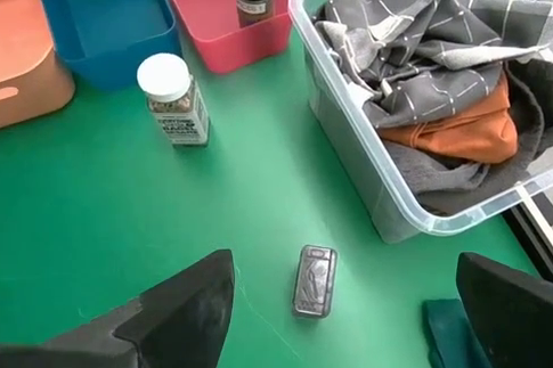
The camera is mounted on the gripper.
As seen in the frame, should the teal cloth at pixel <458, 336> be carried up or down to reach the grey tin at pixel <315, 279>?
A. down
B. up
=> B. up
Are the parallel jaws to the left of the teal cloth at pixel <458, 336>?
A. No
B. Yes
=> B. Yes
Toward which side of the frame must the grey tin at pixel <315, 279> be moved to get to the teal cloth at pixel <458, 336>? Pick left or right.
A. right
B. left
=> A. right
